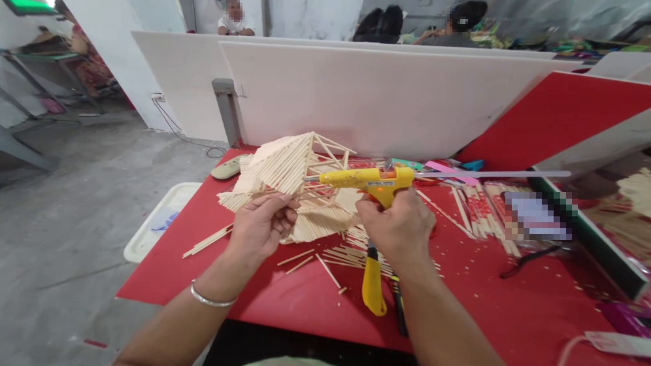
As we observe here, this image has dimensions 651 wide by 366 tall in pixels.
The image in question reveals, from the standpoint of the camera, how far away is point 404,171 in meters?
0.248

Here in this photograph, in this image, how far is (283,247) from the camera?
0.451m

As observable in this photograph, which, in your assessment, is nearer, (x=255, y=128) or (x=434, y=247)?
(x=434, y=247)

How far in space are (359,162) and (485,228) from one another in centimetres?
38.0

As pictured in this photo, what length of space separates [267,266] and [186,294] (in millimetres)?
190

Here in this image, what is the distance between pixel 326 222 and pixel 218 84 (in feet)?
1.753

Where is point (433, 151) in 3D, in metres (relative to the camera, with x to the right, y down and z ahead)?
(0.330, -0.132, 0.735)

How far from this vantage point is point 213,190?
51.5 cm

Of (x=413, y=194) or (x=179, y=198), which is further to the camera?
(x=179, y=198)

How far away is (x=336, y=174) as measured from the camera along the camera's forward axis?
0.262 metres

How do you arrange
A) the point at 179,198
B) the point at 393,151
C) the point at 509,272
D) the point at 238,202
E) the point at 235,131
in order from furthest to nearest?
1. the point at 179,198
2. the point at 393,151
3. the point at 235,131
4. the point at 509,272
5. the point at 238,202

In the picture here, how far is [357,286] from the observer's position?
0.418 metres

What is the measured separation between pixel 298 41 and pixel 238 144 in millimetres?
421

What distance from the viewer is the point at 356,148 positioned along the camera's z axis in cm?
71.8

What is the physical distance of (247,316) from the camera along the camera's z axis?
336 mm

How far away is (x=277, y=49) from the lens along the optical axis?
0.406 m

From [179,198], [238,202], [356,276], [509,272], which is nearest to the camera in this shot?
[238,202]

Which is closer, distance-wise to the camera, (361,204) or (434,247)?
(361,204)

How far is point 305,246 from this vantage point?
46.3 centimetres

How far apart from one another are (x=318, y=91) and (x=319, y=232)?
1.441 ft

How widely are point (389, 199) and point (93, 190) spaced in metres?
1.980

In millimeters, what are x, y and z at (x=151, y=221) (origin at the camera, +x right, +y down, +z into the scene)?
(-761, 230, 772)

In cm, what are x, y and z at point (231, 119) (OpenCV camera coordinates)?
(-29.0, -26.3, 59.2)
